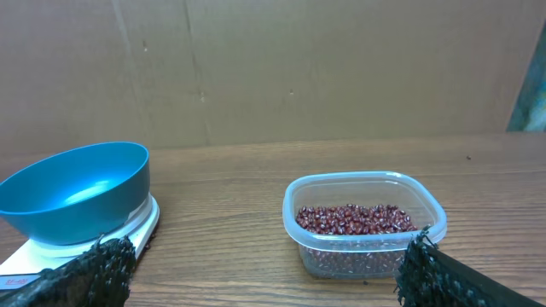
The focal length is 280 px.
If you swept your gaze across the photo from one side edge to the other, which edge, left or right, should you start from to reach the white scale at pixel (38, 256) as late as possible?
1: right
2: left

1

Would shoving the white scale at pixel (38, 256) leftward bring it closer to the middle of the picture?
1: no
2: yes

1

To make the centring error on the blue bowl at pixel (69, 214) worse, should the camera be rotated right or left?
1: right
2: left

1

